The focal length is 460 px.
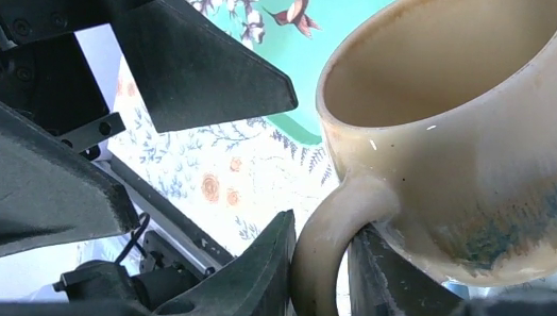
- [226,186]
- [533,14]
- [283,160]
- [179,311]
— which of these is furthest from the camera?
[226,186]

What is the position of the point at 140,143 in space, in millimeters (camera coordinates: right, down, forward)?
(-189, -21, 663)

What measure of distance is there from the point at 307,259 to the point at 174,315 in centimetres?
5.3

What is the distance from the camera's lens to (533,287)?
29.7cm

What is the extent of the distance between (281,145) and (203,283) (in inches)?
14.84

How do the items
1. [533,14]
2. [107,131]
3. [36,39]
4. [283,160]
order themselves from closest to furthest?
[533,14]
[36,39]
[107,131]
[283,160]

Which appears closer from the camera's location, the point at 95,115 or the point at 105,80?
the point at 95,115

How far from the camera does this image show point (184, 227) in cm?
59.7

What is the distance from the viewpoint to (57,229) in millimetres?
114

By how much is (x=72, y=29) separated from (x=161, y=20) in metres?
0.04

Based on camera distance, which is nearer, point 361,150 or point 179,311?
point 179,311

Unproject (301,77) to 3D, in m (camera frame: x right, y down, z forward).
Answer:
(0.023, -0.076, 0.437)

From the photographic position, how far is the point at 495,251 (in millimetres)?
118

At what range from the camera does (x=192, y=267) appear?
1.898 feet

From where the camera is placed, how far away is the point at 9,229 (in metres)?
0.12

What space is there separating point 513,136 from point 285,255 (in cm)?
6.4

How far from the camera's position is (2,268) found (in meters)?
0.76

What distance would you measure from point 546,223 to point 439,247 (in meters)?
0.03

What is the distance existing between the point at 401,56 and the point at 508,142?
8.4 cm

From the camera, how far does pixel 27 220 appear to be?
0.12m

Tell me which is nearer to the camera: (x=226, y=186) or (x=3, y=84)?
(x=3, y=84)

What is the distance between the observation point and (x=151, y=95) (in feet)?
0.67

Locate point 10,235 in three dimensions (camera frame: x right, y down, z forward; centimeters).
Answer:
(-6.8, 2.0, 12.3)
